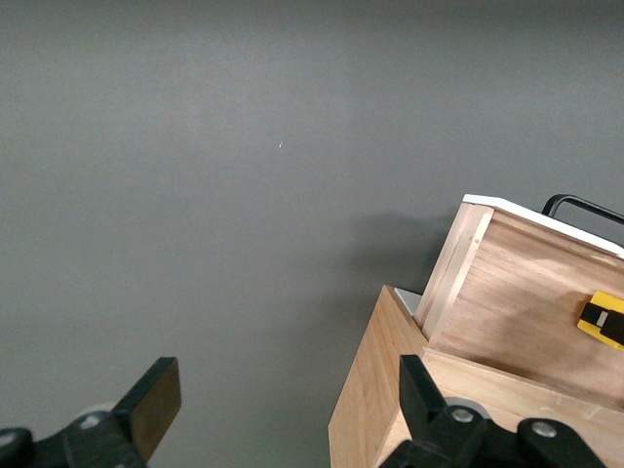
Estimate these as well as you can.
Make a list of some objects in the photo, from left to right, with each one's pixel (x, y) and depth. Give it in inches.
1. wooden drawer box: [493, 324], 17.6 in
2. yellow black tape measure: [602, 318], 15.9 in

